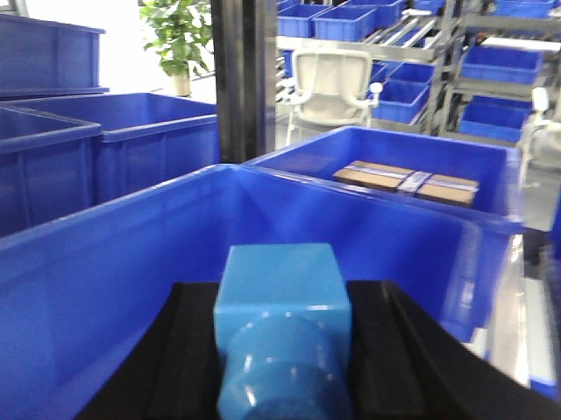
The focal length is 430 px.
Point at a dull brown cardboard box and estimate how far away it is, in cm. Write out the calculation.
Pixel: (365, 174)
Edge pixels: (339, 170), (402, 180)
Size in pixels = √((402 - 339)² + (180 - 170)²) = 64 px
Physical size ≈ 12.7 cm
Distance from the camera = focal length × physical size / size in pixels = 430 × 12.7 / 64 = 85.3 cm
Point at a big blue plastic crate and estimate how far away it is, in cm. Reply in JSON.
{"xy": [47, 57], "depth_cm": 109.0}
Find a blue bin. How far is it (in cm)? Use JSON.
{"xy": [88, 276], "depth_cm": 40.1}
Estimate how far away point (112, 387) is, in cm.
7.4
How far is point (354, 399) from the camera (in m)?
0.089
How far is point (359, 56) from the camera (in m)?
2.018
